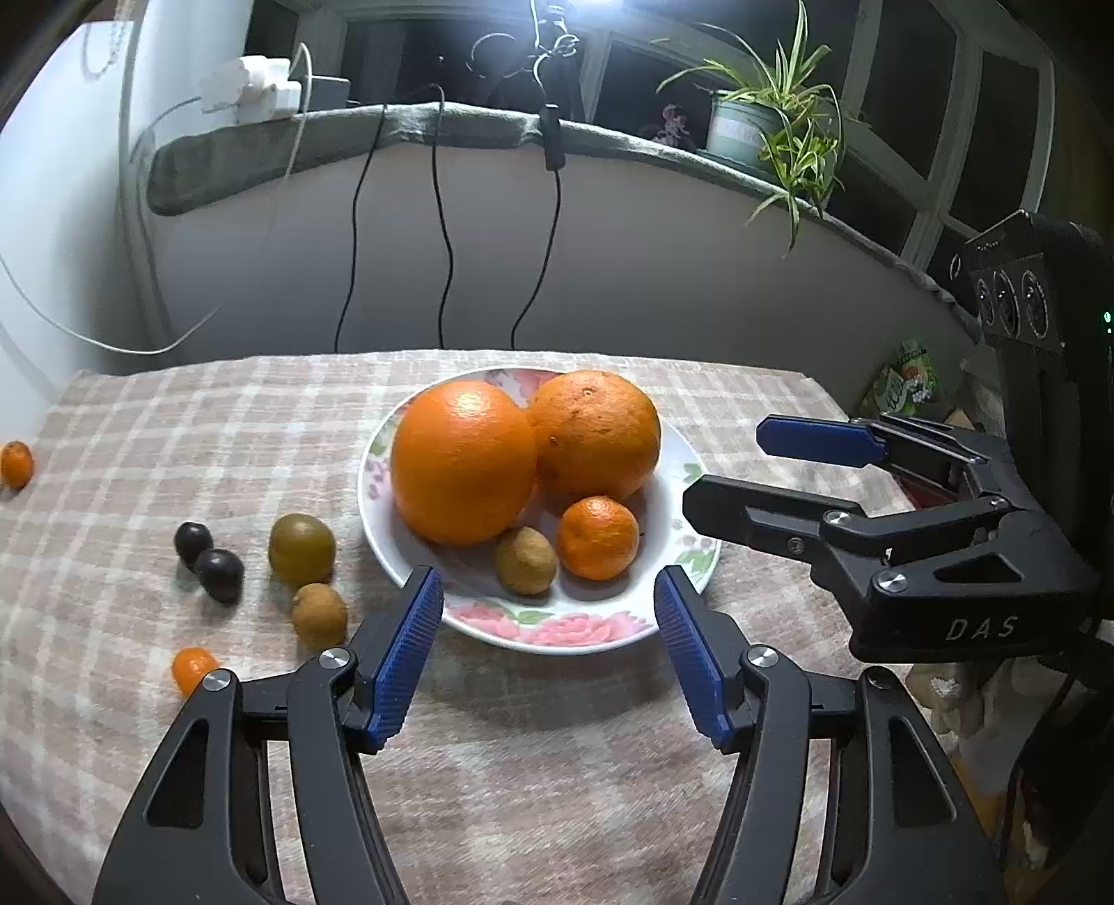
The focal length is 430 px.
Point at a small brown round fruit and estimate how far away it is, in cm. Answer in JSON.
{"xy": [526, 559], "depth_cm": 17.2}
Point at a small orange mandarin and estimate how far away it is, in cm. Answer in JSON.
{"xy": [597, 538], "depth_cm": 17.8}
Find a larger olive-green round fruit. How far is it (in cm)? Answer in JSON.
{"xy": [301, 548], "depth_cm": 16.1}
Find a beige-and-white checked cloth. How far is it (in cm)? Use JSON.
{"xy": [209, 432], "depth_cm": 21.7}
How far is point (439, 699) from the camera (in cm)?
14.7
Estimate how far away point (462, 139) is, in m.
0.309
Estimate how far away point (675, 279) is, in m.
0.458
